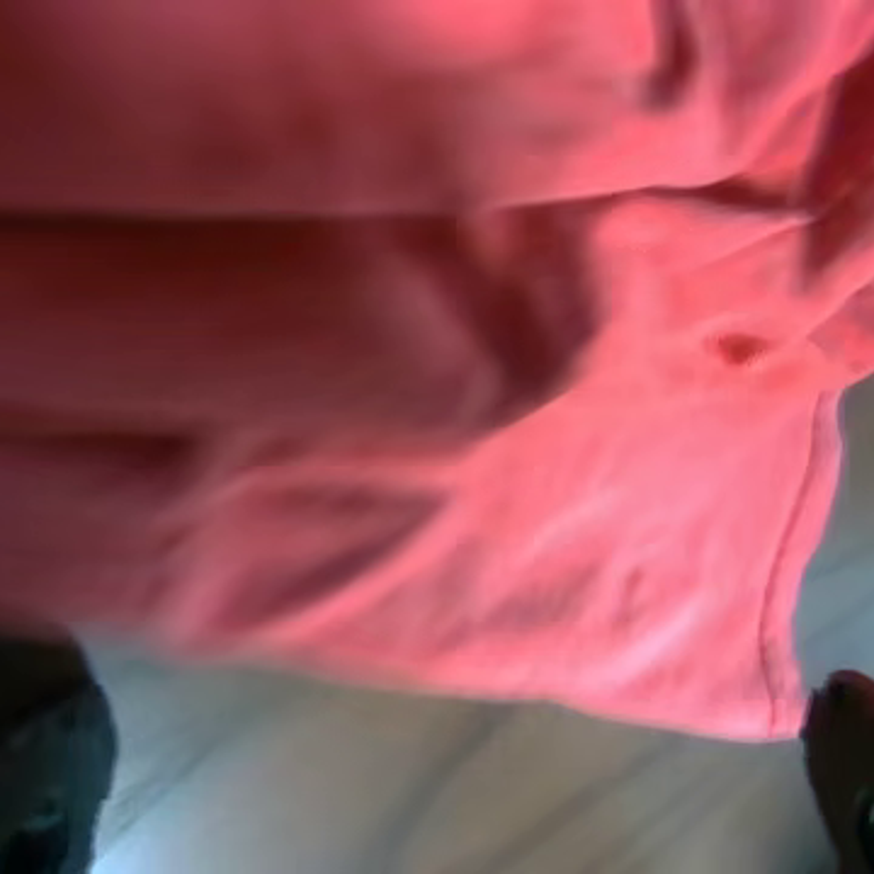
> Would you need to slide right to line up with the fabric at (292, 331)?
No.
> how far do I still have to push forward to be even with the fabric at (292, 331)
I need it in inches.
1.3 in.
